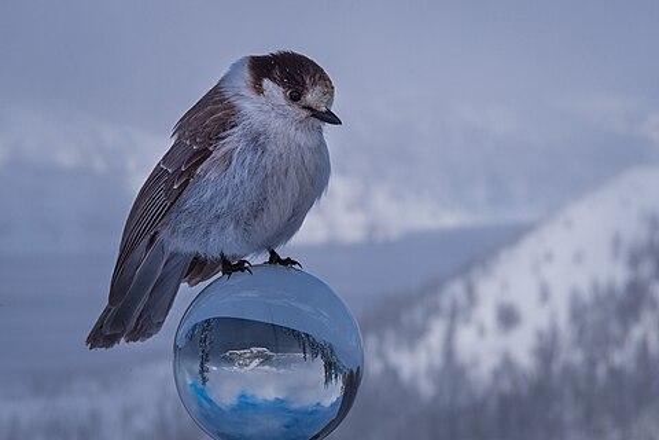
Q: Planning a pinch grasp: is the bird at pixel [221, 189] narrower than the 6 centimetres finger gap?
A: Nope.
